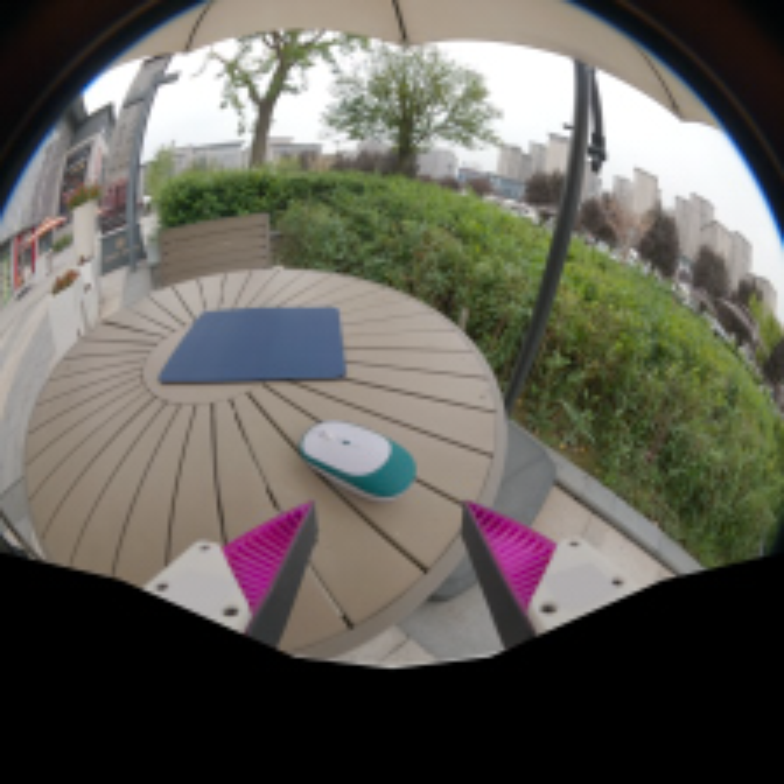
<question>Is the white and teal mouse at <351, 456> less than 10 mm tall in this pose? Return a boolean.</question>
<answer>False</answer>
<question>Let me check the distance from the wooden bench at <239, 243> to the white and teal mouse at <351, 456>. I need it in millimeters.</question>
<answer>The segment joining the wooden bench at <239, 243> and the white and teal mouse at <351, 456> has a length of 1138 mm.</answer>
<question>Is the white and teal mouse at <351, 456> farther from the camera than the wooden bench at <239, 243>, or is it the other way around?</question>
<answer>From the camera's viewpoint, the farther of the white and teal mouse at <351, 456> and the wooden bench at <239, 243> is the wooden bench.</answer>
